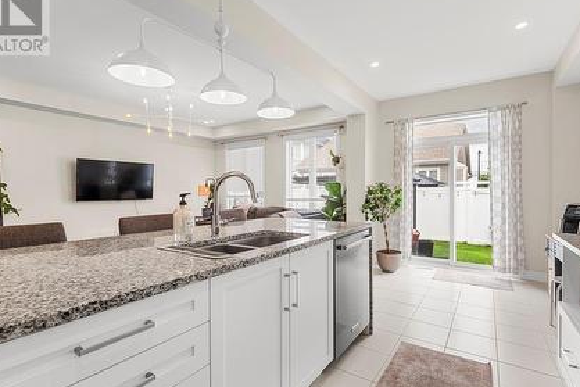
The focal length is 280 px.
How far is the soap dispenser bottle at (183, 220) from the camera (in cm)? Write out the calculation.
Endpoints: (182, 192), (184, 242)
Real span ≈ 30.1 cm
Span in the image = sqrt((184 - 182)^2 + (242 - 192)^2) = 50 px
Depth = focal length * real span / span in the image = 280 * 30.1 / 50 = 168.6 cm
